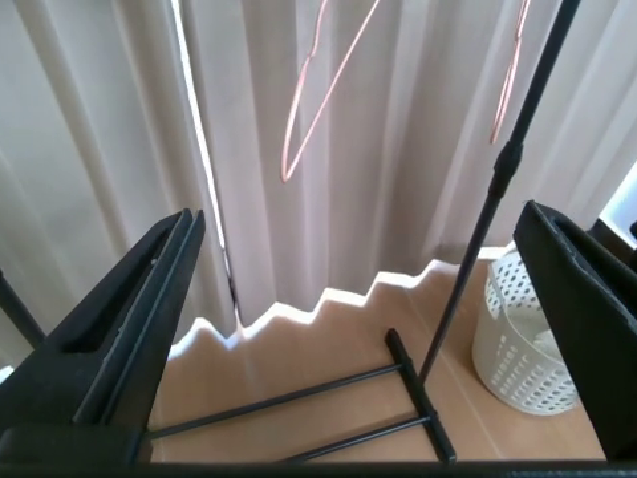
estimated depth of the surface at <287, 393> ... 1234 mm
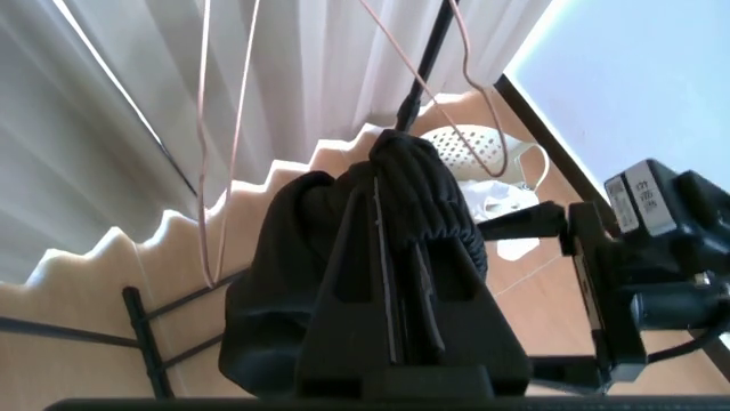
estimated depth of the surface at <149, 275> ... 1235 mm
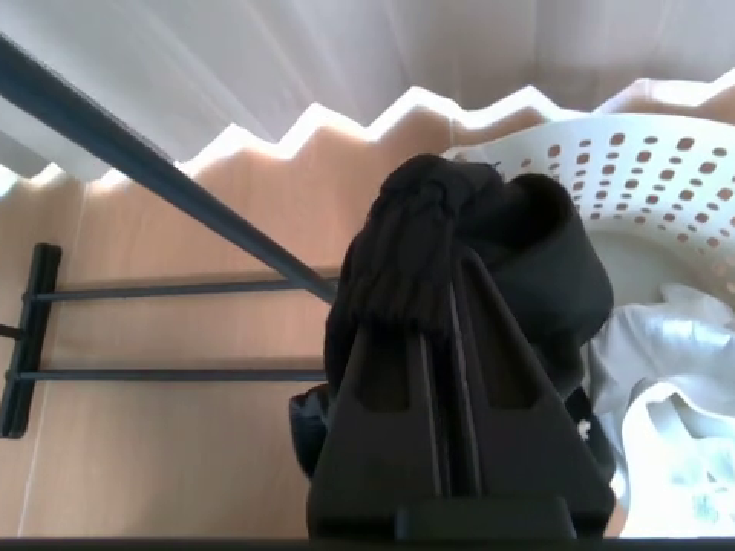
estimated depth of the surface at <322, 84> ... 846 mm
